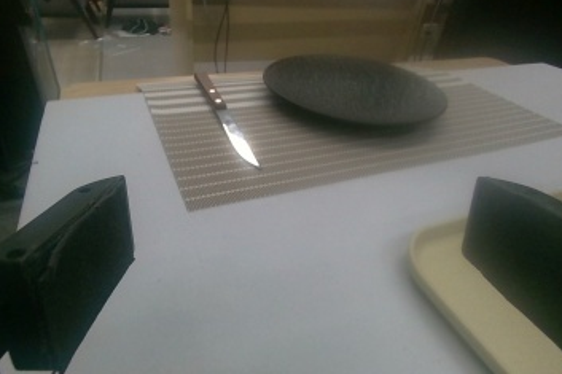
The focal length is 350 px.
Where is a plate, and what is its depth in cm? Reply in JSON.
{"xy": [352, 88], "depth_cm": 42.8}
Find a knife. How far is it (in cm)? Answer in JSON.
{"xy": [226, 120], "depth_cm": 34.7}
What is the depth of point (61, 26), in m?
2.980
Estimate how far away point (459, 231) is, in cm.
23.4
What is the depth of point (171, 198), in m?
0.249
